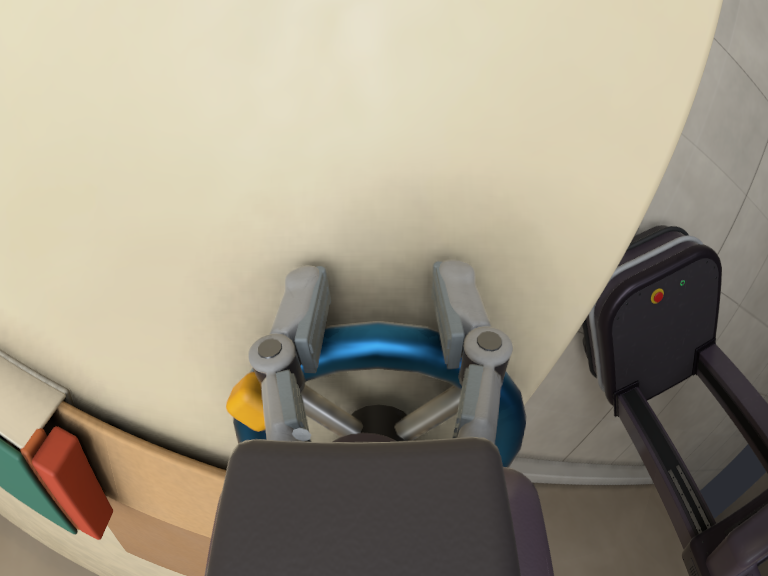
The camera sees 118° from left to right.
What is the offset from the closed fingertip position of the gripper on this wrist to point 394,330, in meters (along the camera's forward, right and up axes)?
(-0.001, 0.005, -0.010)

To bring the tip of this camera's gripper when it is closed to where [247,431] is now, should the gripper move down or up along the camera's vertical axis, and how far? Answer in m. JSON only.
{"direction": "down", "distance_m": 0.055}

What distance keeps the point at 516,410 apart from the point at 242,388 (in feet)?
0.325

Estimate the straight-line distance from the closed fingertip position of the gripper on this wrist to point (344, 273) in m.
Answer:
0.020

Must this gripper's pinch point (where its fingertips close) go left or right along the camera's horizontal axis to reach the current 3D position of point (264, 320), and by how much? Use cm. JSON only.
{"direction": "left", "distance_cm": 4.6}

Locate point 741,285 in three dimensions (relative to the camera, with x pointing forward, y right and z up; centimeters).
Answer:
(113.7, 161.6, 1.1)

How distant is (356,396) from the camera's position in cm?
16.2

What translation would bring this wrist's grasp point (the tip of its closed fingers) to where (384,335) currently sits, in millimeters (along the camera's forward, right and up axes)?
(-3, 1, -11)

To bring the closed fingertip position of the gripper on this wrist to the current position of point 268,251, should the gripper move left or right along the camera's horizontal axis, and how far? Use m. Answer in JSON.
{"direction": "left", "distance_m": 0.040}

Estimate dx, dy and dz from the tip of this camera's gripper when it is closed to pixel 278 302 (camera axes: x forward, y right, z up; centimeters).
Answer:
(1.8, -3.9, -0.2)

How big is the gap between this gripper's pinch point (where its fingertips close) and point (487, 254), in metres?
0.042

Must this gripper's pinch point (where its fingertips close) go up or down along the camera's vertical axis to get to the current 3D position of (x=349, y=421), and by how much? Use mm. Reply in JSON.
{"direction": "down", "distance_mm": 49}

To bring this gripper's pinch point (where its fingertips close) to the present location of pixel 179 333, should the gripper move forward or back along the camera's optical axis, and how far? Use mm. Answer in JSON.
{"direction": "forward", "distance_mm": 27}

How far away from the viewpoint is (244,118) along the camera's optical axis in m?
0.105

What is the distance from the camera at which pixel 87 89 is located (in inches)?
3.72

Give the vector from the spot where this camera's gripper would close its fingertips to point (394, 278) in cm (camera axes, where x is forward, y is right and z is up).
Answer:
(1.3, 0.5, 0.7)

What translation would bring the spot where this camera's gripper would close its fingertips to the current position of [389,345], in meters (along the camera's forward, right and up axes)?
(-0.004, 0.003, -0.014)

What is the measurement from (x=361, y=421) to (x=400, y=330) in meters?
0.052

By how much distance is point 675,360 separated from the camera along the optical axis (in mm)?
976
